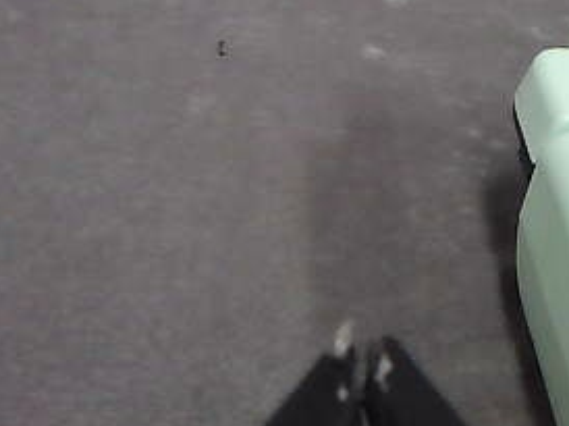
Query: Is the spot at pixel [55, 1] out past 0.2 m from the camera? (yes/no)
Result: yes
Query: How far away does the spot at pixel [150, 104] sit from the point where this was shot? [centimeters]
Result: 40.7 cm.
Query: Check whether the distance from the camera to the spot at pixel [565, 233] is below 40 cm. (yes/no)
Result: yes
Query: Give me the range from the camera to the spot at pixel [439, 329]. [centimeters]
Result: 30.7 cm.
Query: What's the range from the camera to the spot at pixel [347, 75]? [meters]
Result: Around 0.443 m.
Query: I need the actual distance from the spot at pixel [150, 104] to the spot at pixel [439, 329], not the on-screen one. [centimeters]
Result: Roughly 16.9 cm.
